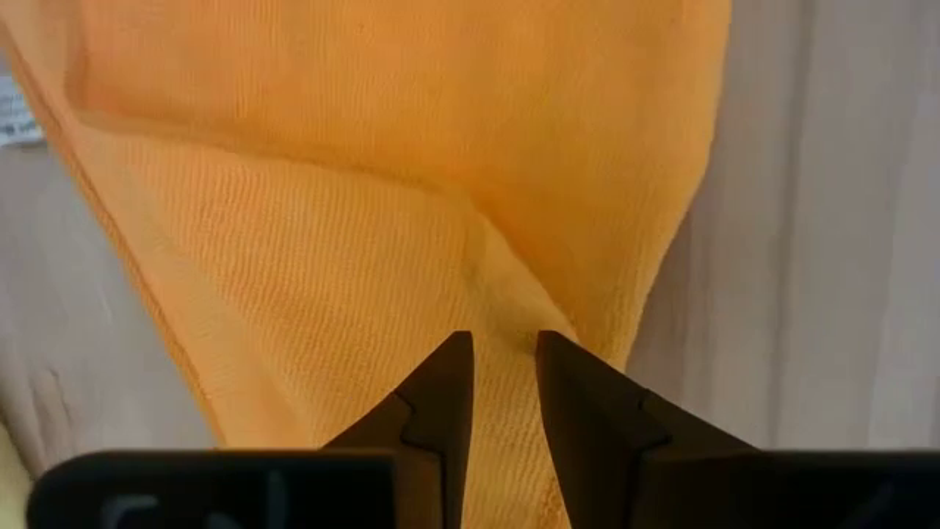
Prompt: What's the approach-axis offset to the cloth seen at (503, 296) from the fingertips? Answer in meters. Reply in plain English.
Response: The remaining forward travel before the fingers are even with the cloth seen at (503, 296) is 0.020 metres.

Prompt: What horizontal-and-vertical displacement aligns the gripper with the cloth seen at (503, 296)? Answer in meters. Reply in plain English.
Response: In the wrist camera view, aligning the jaws with the cloth seen at (503, 296) takes a move of 0.001 metres left and 0.004 metres up.

